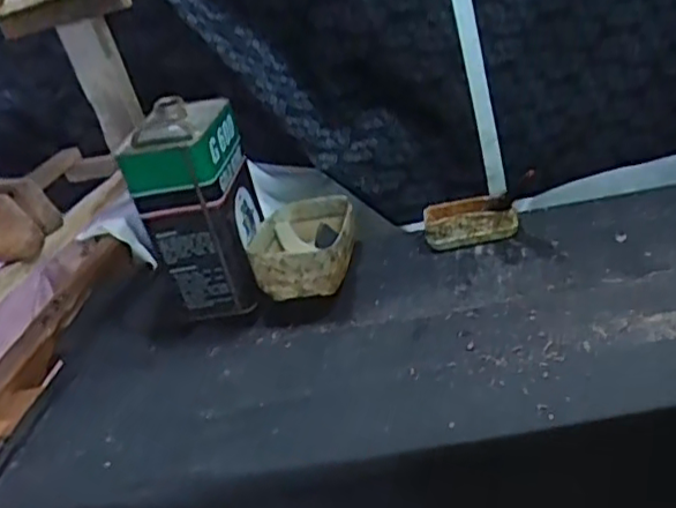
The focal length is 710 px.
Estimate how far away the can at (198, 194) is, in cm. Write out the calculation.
Edges: (162, 96), (235, 315)
Actual span ~ 30.5 cm
Span in pixels = sqrt((235 - 162)**2 + (315 - 96)**2) = 231 px
Distance = focal length * actual span / span in pixels = 710 * 30.5 / 231 = 93.7 cm
